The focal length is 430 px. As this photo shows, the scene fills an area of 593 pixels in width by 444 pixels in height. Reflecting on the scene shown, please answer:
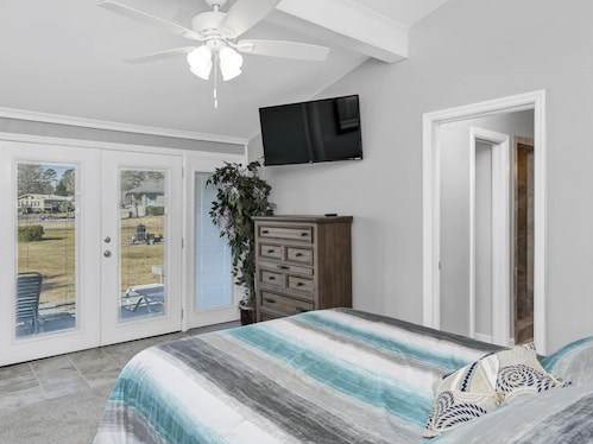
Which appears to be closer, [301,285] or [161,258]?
[301,285]

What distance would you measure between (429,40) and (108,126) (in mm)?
2853

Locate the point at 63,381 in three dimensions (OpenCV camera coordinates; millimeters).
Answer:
(-1790, 1227, 3219)

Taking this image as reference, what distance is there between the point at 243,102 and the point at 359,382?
10.3 feet

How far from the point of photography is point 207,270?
477 centimetres

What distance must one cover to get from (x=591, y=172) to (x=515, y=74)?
74 centimetres

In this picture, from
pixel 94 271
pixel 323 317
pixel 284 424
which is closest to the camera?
pixel 284 424

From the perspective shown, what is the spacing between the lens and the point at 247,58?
10.9 feet

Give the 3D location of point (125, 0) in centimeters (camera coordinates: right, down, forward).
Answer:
(-100, -130, 244)

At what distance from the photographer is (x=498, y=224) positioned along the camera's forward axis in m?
4.12

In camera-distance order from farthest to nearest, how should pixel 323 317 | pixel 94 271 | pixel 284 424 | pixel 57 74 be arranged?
1. pixel 94 271
2. pixel 57 74
3. pixel 323 317
4. pixel 284 424

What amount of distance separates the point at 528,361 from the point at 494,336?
9.87 ft

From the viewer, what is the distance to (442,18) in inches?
121

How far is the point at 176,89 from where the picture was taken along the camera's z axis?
3604 mm

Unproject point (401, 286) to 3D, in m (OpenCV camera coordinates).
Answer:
(0.80, 0.50, 3.41)

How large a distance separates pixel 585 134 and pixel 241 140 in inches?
130

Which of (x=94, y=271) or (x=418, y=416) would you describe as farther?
(x=94, y=271)

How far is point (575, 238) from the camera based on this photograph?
2546 millimetres

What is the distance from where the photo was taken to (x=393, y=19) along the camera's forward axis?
3.13 metres

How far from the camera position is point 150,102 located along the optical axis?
12.2 ft

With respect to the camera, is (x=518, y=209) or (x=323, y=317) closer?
(x=323, y=317)

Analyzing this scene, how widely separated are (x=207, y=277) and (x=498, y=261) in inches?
115

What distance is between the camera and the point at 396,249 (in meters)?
3.43
